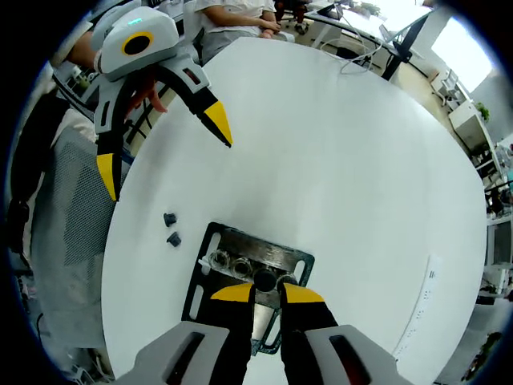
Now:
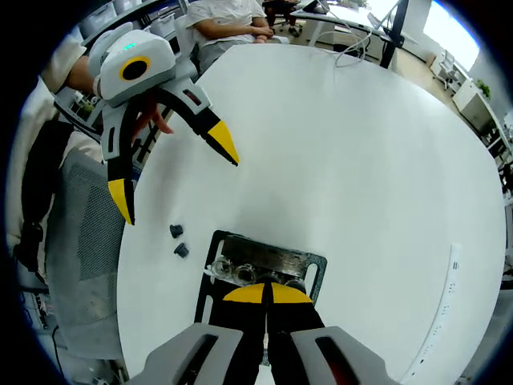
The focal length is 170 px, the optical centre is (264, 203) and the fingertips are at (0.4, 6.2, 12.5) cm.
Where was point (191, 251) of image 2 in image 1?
[183, 240]
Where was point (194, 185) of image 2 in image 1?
[188, 173]
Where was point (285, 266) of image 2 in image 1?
[277, 261]
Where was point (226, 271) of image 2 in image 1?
[222, 263]
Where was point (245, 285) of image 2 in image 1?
[238, 281]
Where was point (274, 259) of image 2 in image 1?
[267, 254]
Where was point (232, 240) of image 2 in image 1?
[229, 233]
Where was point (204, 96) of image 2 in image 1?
[204, 76]
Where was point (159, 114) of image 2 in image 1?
[156, 93]
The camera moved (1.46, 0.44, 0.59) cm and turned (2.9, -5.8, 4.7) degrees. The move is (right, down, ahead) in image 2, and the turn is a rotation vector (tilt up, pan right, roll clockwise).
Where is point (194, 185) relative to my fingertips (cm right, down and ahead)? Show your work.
Same point in image 1: (188, 173)
Lens distortion: too large to triangulate
Depth by eye ≈ 22.2 cm
Right of the camera ≈ -9.7 cm
Down from the camera ≈ -2.4 cm
From the fingertips = (right, down, depth) - fingertips = (-9.7, -2.4, 22.2) - (0.4, 6.2, 12.5) = (-10.1, -8.6, 9.7) cm
If I closed now, would that point be between the fingertips? no
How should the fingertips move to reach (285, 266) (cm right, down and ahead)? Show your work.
Same point in image 1: (277, 261)
Lens distortion: small
Without the rotation = (277, 261) rotated by (-2.9, 5.8, -4.7) degrees = (300, 270)
Shift in x = 300 - 285 = 15 px
Pixels from centre = 300 - 264 = 36 px
Depth = (focal length × move right - pixels from centre × move ahead) / shift = (170 × 1.46 - 36 × 0.59) / 15 = (248.2 - 21.24) / 15 = 226.96 / 15 = 15.1 cm
Right of the camera ≈ 2.0 cm
Down from the camera ≈ 5.9 cm
From the fingertips = (right, down, depth) - fingertips = (2.0, 5.9, 15.1) - (0.4, 6.2, 12.5) = (1.6, -0.3, 2.6) cm
If I closed now, would that point be between the fingertips? no
